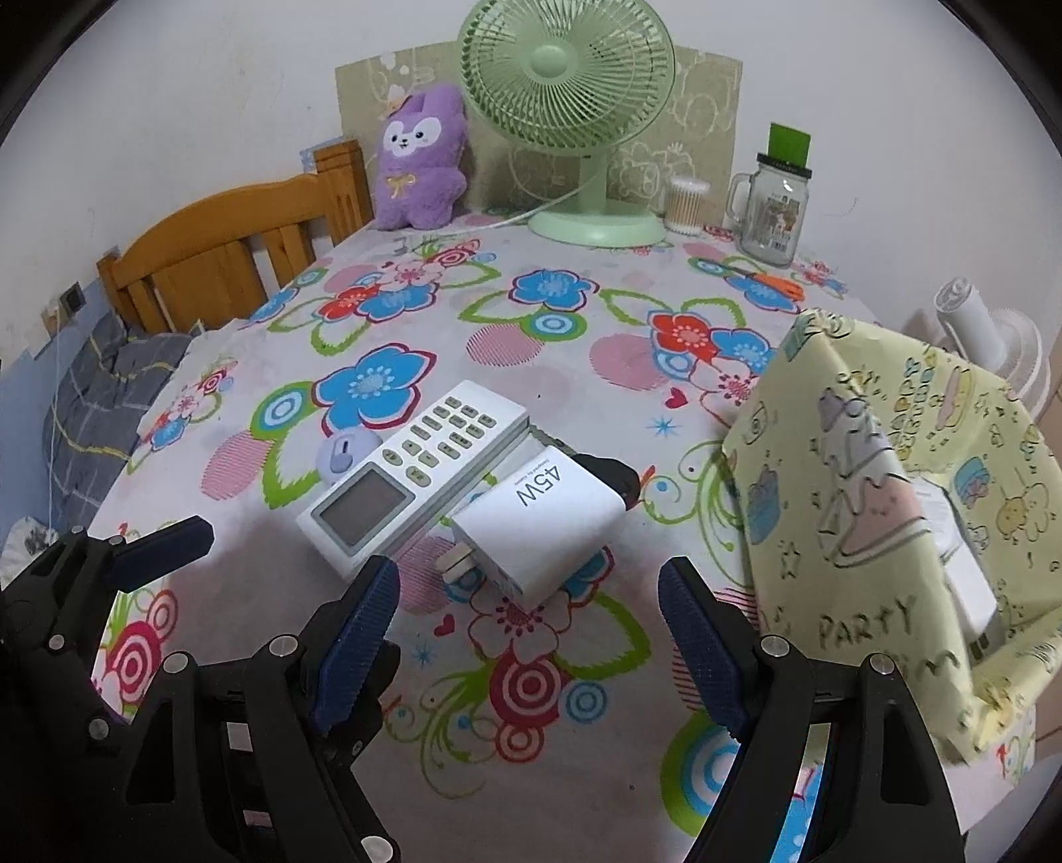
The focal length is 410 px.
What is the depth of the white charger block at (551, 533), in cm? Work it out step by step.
Actual size: about 4.6 cm
Endpoints: (505, 478), (579, 567)
Size in the image = sqrt((579 - 505)^2 + (567 - 478)^2) = 116 px
Depth = focal length * actual size / size in the image = 410 * 4.6 / 116 = 16.3 cm
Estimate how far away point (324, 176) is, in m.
0.471
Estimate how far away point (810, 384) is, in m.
0.116
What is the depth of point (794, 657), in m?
0.064
